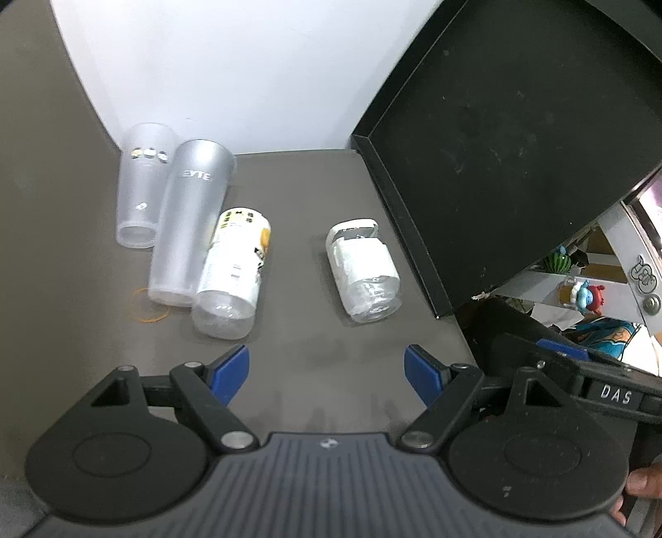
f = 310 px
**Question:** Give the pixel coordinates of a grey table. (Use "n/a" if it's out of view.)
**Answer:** [314, 372]

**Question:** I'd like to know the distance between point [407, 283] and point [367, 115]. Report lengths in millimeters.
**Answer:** 273 millimetres

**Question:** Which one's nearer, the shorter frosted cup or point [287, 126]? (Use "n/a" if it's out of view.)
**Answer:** the shorter frosted cup

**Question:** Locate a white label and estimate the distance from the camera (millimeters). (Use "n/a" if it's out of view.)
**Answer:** [364, 269], 304 millimetres

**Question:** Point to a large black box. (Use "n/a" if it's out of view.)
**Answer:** [509, 137]

